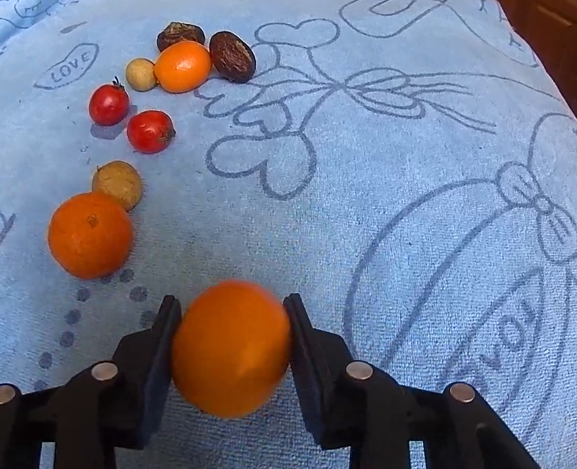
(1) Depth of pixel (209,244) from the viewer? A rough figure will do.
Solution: 16 cm
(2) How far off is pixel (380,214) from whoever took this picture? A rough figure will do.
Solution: 17 cm
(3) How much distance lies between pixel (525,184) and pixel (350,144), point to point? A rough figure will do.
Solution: 12 cm
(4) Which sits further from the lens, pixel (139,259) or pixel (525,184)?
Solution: pixel (525,184)
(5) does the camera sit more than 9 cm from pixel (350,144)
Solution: yep
